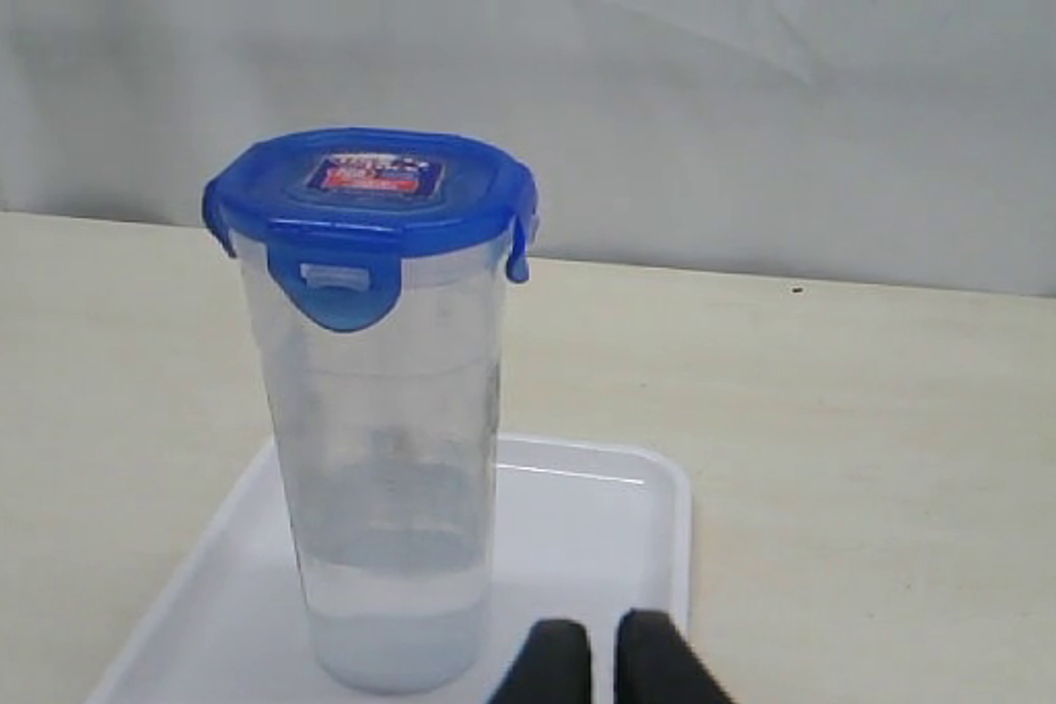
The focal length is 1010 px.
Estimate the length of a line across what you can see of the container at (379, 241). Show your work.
Real span ≈ 19.2 cm
Edges: (320, 662), (379, 130)
Span in the image = √((379 - 320)² + (662 - 130)²) = 535 px
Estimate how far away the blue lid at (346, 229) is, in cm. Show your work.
Real span ≈ 8.8 cm
Edges: (210, 229), (534, 229)
Span in the image = 534 - 210 = 324 px
Depth = focal length · real span / span in the image = 1010 · 8.8 / 324 = 27.4 cm
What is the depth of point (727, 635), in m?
0.417
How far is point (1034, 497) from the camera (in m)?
0.515
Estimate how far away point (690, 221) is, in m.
0.704
